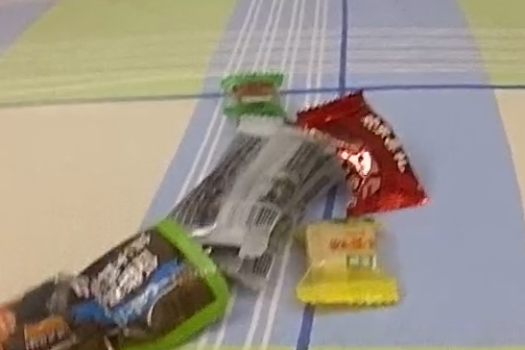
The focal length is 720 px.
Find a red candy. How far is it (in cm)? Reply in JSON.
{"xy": [378, 170], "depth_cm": 26.9}
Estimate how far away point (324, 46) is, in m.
0.39
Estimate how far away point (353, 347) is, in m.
0.22
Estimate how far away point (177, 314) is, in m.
0.22
